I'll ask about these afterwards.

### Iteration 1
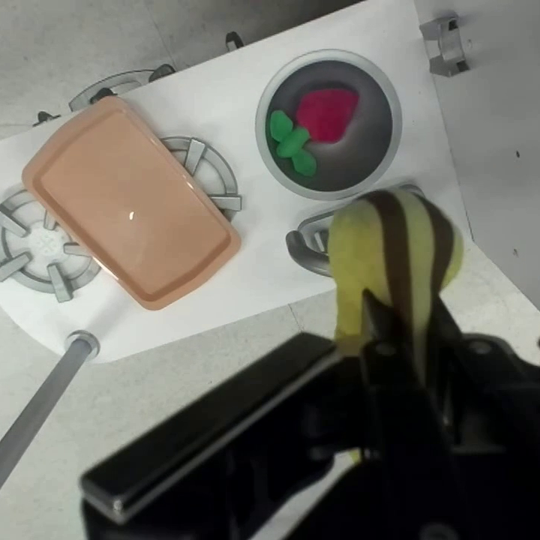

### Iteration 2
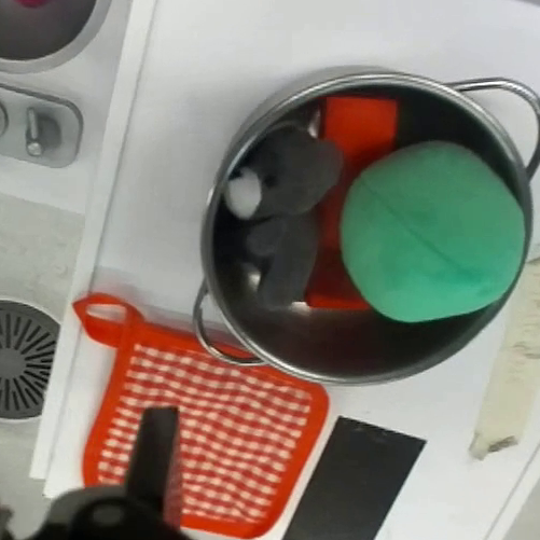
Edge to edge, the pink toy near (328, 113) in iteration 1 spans 6 cm.
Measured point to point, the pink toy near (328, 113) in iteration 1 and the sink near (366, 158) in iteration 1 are 7 cm apart.
